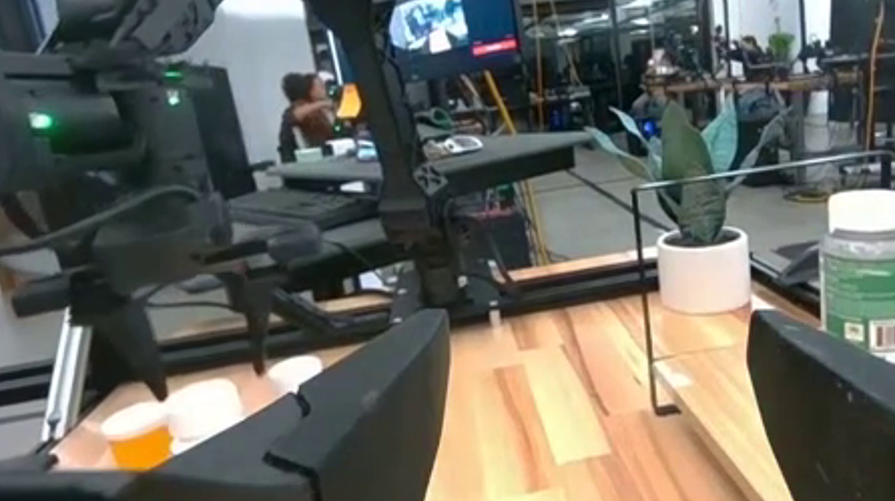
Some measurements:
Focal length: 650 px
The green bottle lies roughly 0.365 m from the fingertips.
